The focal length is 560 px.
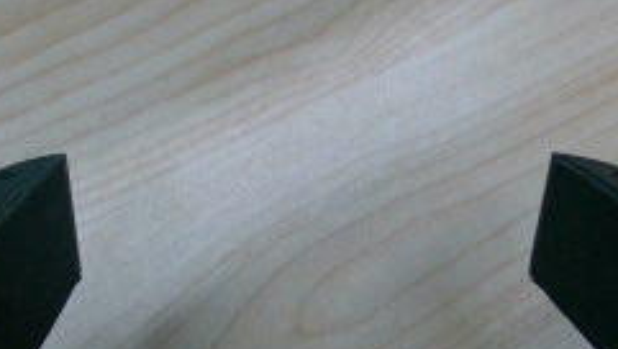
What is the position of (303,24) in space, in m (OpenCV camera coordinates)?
(-0.001, -0.031, 0.117)

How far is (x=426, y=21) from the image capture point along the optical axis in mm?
118

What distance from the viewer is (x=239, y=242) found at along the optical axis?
9.4 centimetres

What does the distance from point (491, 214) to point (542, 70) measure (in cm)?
3.4

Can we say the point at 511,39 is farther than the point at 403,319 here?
Yes

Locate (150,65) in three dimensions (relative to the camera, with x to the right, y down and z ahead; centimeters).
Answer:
(-3.2, -2.2, 11.1)

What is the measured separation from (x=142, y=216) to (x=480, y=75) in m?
0.070

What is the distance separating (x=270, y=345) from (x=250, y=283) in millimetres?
10

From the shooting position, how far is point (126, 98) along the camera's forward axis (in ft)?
0.351

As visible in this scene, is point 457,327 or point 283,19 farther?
point 283,19

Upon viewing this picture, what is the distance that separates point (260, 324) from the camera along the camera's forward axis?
0.286 ft

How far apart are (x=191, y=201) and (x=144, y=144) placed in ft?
0.050

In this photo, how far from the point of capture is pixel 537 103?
4.27 inches

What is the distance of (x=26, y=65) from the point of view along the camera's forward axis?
11.1 centimetres

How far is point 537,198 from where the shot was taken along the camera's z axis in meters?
0.099

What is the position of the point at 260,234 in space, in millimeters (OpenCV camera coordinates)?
(-8, 10, 94)

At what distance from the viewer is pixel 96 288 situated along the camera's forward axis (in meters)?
0.089

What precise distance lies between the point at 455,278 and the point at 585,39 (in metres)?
0.059

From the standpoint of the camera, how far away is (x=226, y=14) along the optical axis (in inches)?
4.64

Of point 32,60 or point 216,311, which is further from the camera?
point 32,60
